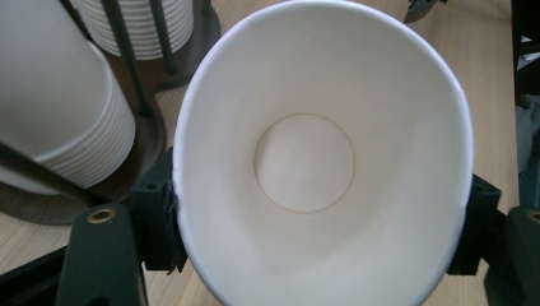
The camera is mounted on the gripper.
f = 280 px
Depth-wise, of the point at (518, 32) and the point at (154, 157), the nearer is the point at (154, 157).
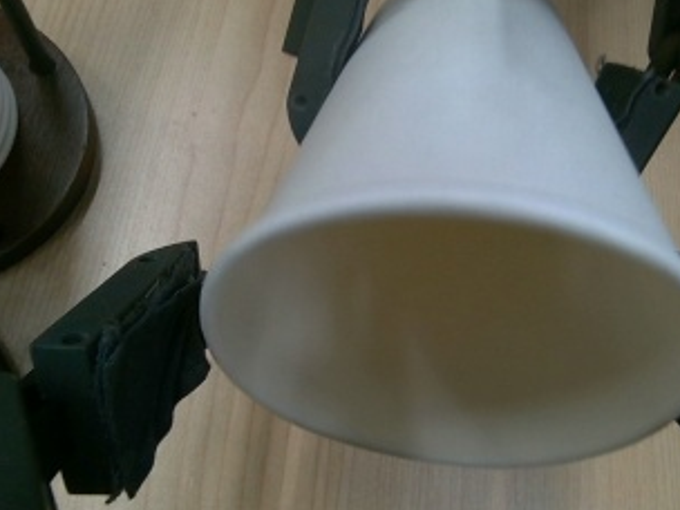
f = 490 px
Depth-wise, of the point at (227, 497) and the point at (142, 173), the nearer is the point at (227, 497).
